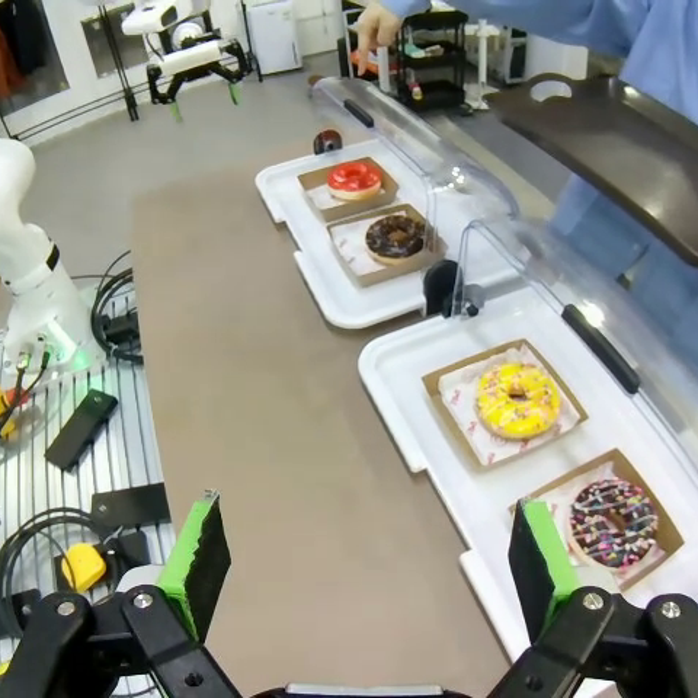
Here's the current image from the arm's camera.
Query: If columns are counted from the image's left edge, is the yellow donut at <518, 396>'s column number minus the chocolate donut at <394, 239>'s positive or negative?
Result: Positive
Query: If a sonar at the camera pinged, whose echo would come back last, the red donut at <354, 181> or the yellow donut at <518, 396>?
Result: The red donut
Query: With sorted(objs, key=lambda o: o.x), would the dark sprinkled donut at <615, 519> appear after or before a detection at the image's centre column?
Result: After
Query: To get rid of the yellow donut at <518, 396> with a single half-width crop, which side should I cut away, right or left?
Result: Right
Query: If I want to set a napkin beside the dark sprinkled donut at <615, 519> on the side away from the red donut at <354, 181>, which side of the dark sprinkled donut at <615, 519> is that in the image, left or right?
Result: Right
